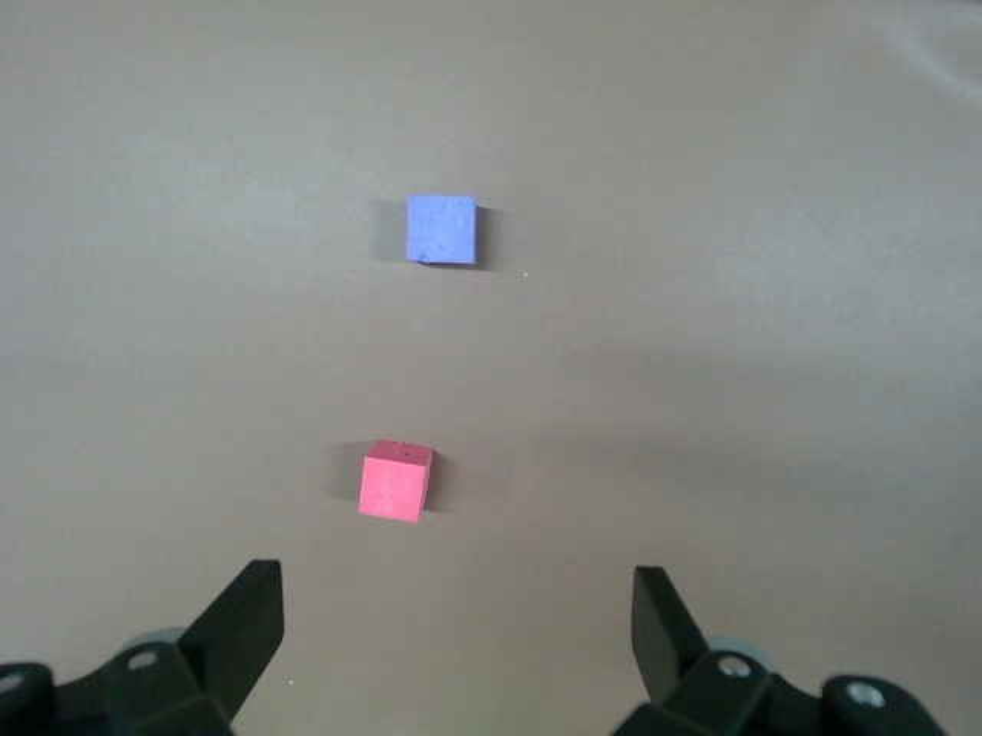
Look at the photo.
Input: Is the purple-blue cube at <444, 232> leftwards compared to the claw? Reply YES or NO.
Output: YES
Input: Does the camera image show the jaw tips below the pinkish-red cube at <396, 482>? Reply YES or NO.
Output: YES
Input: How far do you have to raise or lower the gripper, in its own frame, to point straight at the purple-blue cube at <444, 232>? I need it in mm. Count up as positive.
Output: 158
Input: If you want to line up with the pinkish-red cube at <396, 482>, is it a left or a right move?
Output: left
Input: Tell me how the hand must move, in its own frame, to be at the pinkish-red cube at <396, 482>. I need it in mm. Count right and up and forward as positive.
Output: -87, -79, 410
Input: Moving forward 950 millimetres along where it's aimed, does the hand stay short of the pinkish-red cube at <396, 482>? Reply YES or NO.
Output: NO
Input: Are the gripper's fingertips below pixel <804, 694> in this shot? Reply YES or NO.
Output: NO
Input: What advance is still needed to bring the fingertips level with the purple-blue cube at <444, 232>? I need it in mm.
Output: 393
